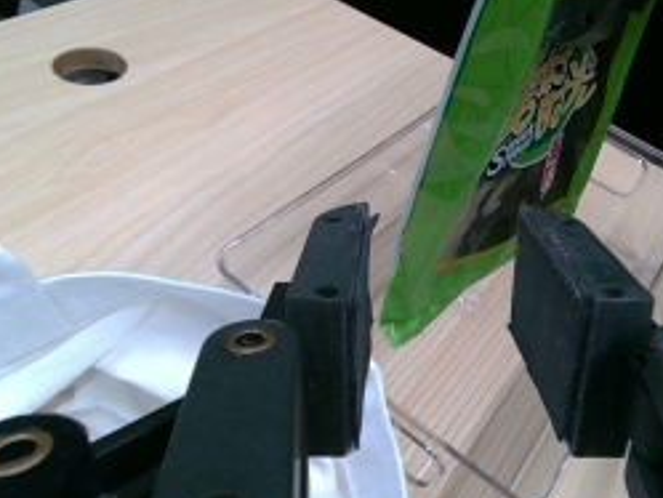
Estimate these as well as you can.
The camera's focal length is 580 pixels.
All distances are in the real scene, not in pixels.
Prompt: Between the spot at column 387, row 278 and the spot at column 571, row 494, what's the distance? Use a full sentence.
Response: The vector from the spot at column 387, row 278 to the spot at column 571, row 494 has a length of 6.0in.

Prompt: Between the spot at column 110, row 478 and the spot at column 350, row 121, what's the distance? Use a full sentence.
Response: The vector from the spot at column 110, row 478 to the spot at column 350, row 121 has a length of 15.7in.

Prompt: Between the spot at column 264, row 336 and the spot at column 560, row 233, what's the distance? Use a full sentence.
Response: The vector from the spot at column 264, row 336 to the spot at column 560, row 233 has a length of 2.1in.

